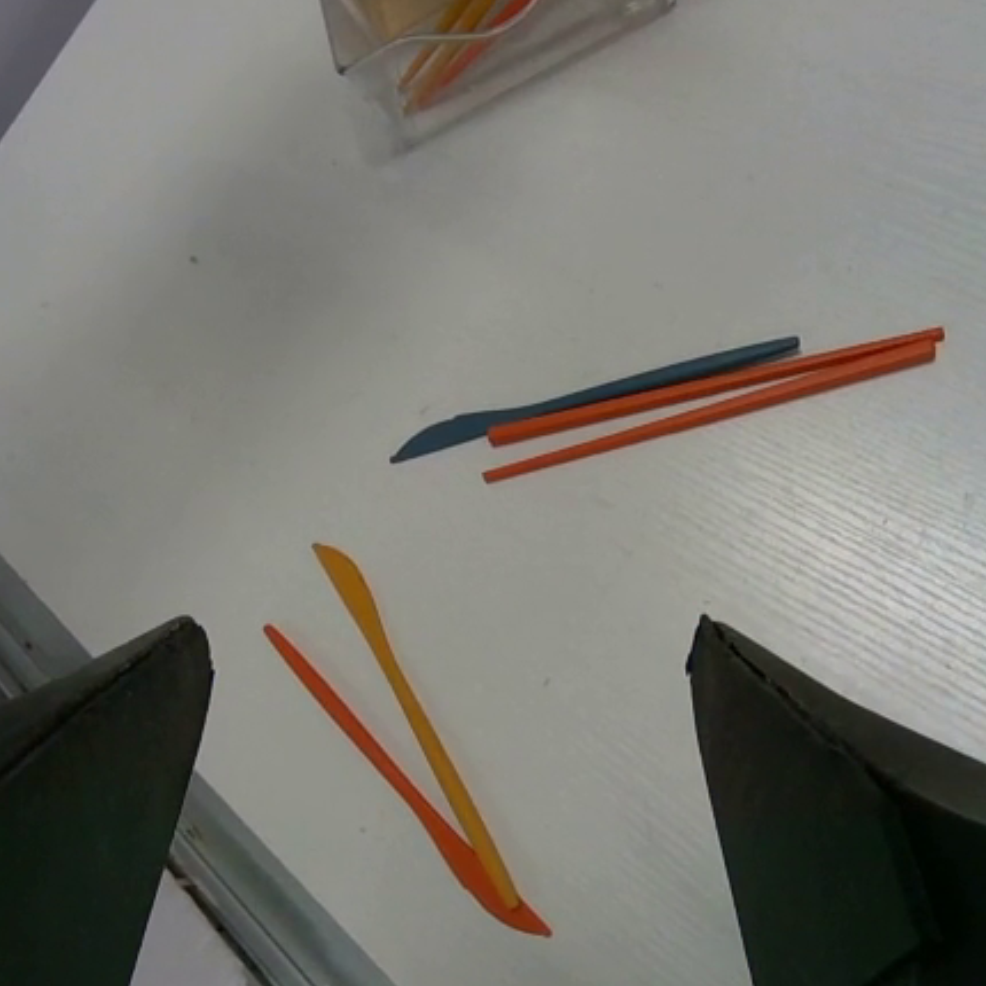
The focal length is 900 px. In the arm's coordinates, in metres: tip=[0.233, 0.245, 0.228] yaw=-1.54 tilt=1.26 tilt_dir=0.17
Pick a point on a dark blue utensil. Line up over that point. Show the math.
Dark blue utensil: pixel (468, 425)
Where the gripper would land: (701, 764)
Gap right in the picture ≈ -0.093 m
Gap up in the picture ≈ 0.156 m
Picture right, in the arm's axes = (cos(yaw), sin(yaw)) = (cos(-1.54), sin(-1.54)) = (0.031, -1.000)
Picture up, in the arm's axes = (-sin(yaw), cos(yaw)) = (1.000, 0.031)
Move = gap right × picture right + gap up × picture up = -0.093 × (0.031, -1.000) + 0.156 × (1.000, 0.031) = (0.153, 0.098) m
Target = tip + move = (0.233, 0.245) + (0.153, 0.098) = (0.386, 0.343) m
Length of the move = √(0.153² + 0.098²) = 0.182 m
Already lined up (within 0.02 m)? 0.182 ≥ 0.02, so no
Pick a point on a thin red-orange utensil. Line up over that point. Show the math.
Thin red-orange utensil: pixel (916, 354)
Where the gripper would land: (701, 764)
Gap right in the picture ≈ 0.095 m
Gap up in the picture ≈ 0.147 m
Picture right, in the arm's axes = (cos(yaw), sin(yaw)) = (cos(-1.54), sin(-1.54)) = (0.031, -1.000)
Picture up, in the arm's axes = (-sin(yaw), cos(yaw)) = (1.000, 0.031)
Move = gap right × picture right + gap up × picture up = 0.095 × (0.031, -1.000) + 0.147 × (1.000, 0.031) = (0.150, -0.090) m
Target = tip + move = (0.233, 0.245) + (0.150, -0.090) = (0.383, 0.155) m
Length of the move = √(0.150² + (-0.090)²) = 0.175 m
Already lined up (within 0.02 m)? 0.175 ≥ 0.02, so no
